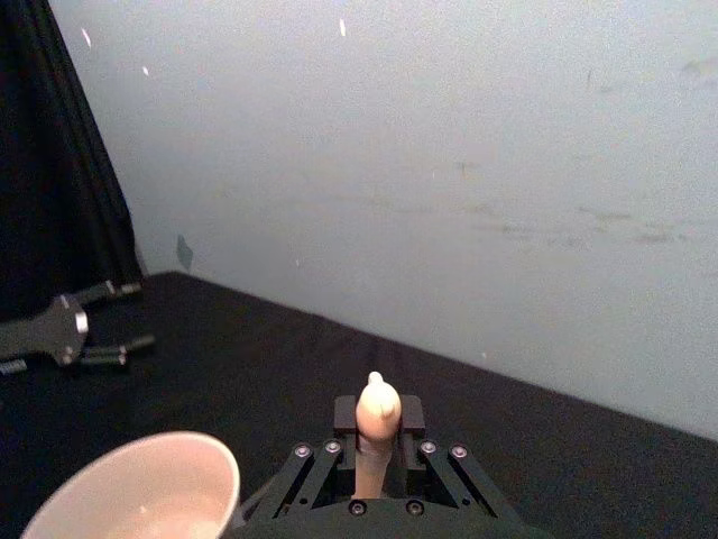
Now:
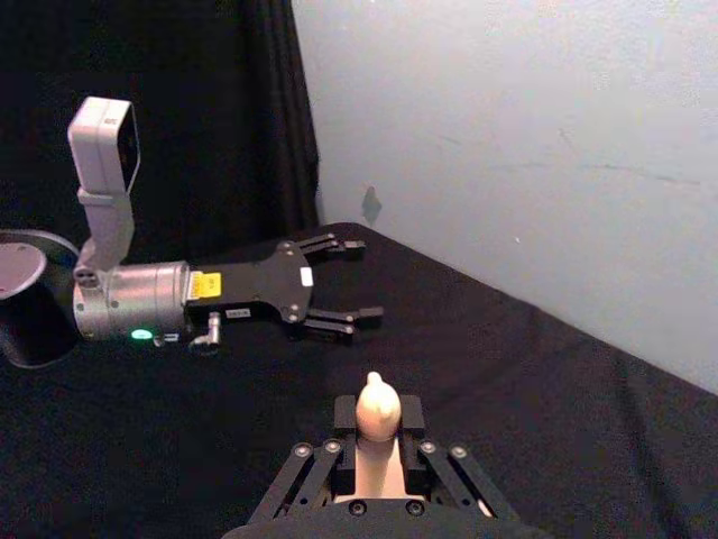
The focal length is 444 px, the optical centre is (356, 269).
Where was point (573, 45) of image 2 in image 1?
[294, 110]
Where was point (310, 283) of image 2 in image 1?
[85, 327]
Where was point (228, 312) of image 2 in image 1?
[3, 366]
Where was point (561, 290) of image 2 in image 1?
[333, 298]
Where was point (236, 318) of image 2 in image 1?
[11, 369]
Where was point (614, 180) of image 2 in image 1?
[342, 207]
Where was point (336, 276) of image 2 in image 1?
[148, 323]
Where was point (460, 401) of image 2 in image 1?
[247, 404]
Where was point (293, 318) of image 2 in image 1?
[67, 360]
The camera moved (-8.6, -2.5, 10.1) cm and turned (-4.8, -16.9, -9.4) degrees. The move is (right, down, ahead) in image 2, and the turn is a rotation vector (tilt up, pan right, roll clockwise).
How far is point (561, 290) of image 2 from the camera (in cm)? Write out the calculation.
In image 1: (333, 298)
Lens distortion: small
Without the rotation = (333, 298) rotated by (4.8, 16.9, 9.4) degrees = (464, 268)
Shift in x = 464 - 561 = -97 px
Pixels from centre = 464 - 356 = 108 px
Depth = (focal length * move right - pixels from centre * move ahead) / shift = (444 * (-8.6) - 108 * 10.1) / (-97) = (-3818.4 - 1090.8) / (-97) = -4909.2 / (-97) = 50.6 cm
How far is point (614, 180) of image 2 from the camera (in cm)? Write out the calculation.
In image 1: (342, 207)
Lens distortion: small
Without the rotation = (342, 207) rotated by (4.8, 16.9, 9.4) degrees = (490, 175)
Shift in x = 490 - 614 = -124 px
Pixels from centre = 490 - 356 = 134 px
Depth = (focal length * move right - pixels from centre * move ahead) / shift = (444 * (-8.6) - 134 * 10.1) / (-124) = (-3818.4 - 1353.4) / (-124) = -5171.8 / (-124) = 41.7 cm
